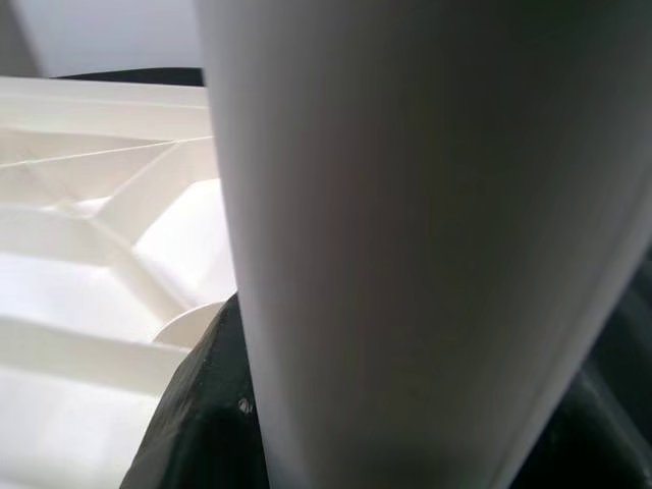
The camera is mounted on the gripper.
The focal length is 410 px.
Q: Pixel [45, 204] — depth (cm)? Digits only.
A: 22.8
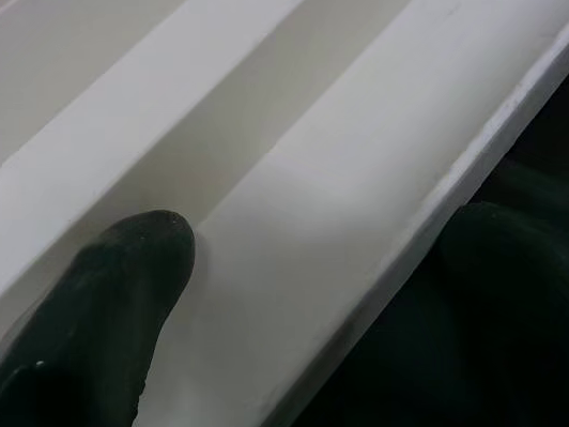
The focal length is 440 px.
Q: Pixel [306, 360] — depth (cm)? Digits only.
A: 7.4
